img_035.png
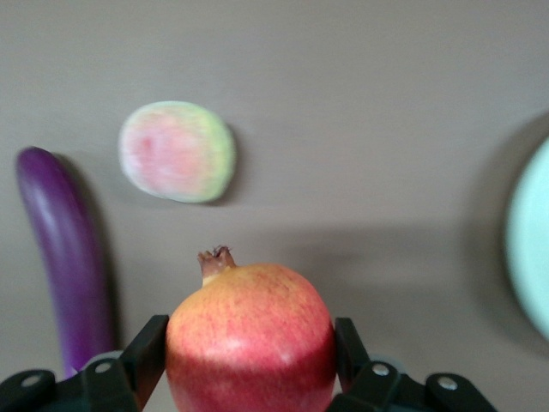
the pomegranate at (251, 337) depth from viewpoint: 4.7 inches
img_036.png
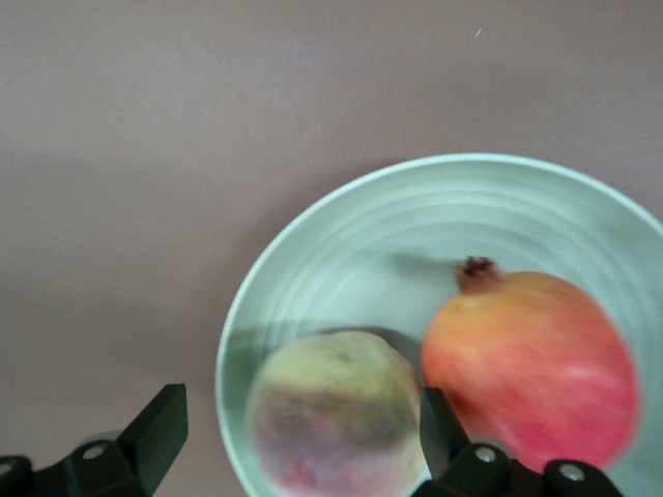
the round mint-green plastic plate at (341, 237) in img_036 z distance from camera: 7.3 inches
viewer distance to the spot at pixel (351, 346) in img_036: 6.9 inches
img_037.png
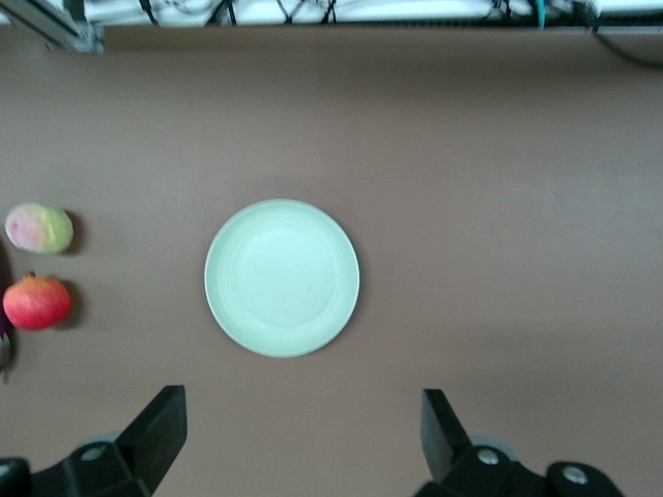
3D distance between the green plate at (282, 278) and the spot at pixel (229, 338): 4.9 inches
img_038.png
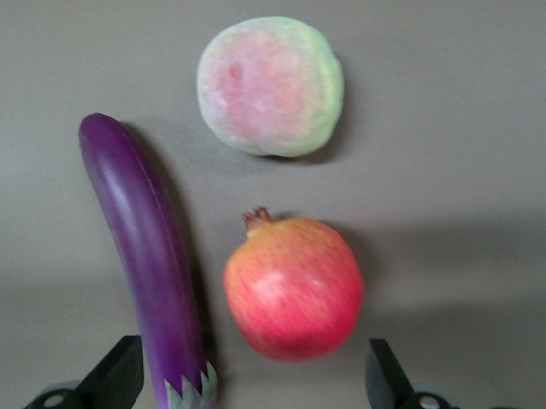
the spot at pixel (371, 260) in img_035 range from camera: 11.0 inches
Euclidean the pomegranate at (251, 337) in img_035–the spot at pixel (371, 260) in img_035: 7.3 inches
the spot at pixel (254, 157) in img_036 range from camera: 7.7 inches
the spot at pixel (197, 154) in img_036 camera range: 7.8 inches
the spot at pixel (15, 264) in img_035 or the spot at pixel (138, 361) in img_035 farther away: the spot at pixel (15, 264) in img_035
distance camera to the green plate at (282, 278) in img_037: 23.6 inches
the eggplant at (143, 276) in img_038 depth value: 9.0 inches
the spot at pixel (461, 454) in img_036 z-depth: 4.2 inches
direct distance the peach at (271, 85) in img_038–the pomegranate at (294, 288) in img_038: 3.8 inches
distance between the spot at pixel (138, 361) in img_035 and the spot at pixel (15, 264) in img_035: 9.5 inches
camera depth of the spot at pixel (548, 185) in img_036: 6.7 inches
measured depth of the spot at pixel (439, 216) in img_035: 10.9 inches
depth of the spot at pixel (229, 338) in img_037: 24.0 inches
